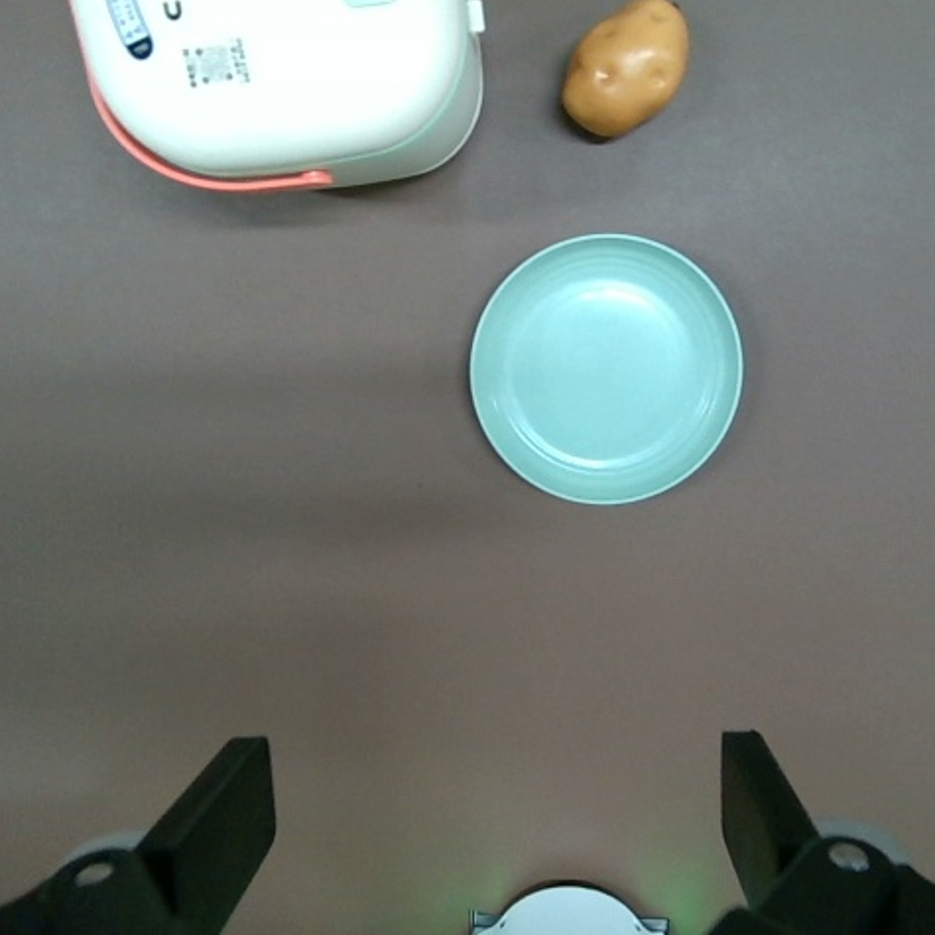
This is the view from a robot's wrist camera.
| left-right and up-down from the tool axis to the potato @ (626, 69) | right: 6 centimetres, up: 26 centimetres |
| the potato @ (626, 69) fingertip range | 45 centimetres |
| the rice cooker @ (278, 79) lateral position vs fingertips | left: 12 centimetres |
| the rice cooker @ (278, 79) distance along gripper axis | 24 centimetres |
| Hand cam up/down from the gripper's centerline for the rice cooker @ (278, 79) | up |
